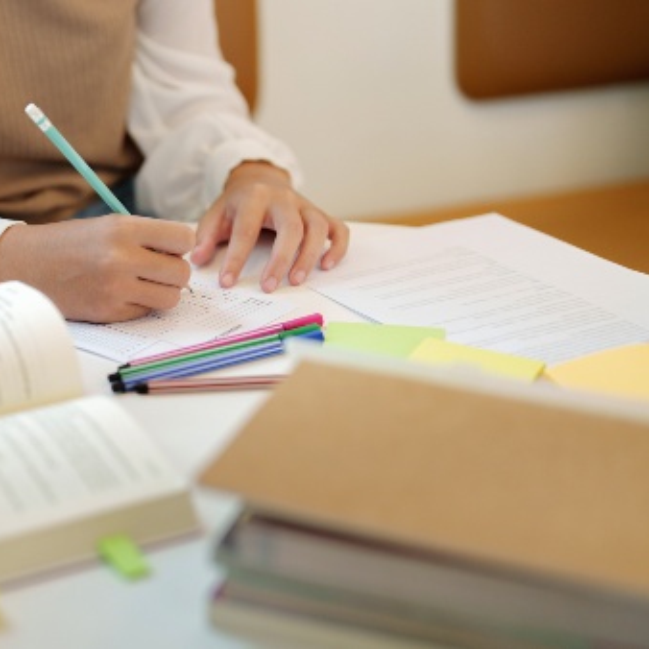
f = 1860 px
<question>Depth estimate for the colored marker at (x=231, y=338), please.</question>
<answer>1043 millimeters</answer>
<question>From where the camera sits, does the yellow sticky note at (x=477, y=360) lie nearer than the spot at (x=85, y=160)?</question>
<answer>Yes</answer>
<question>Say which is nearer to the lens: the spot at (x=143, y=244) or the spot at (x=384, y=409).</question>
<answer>The spot at (x=384, y=409)</answer>
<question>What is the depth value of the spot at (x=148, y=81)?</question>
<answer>1533 millimeters</answer>
